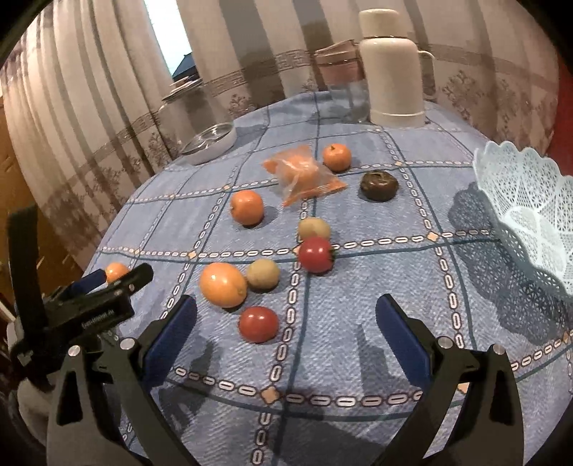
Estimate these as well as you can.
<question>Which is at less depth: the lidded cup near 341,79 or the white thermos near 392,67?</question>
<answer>The white thermos</answer>
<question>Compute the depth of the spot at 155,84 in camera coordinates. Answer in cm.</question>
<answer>Roughly 49.5 cm</answer>
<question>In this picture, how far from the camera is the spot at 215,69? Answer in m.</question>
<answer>Roughly 0.474 m</answer>
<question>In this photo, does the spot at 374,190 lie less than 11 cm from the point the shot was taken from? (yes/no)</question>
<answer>No</answer>
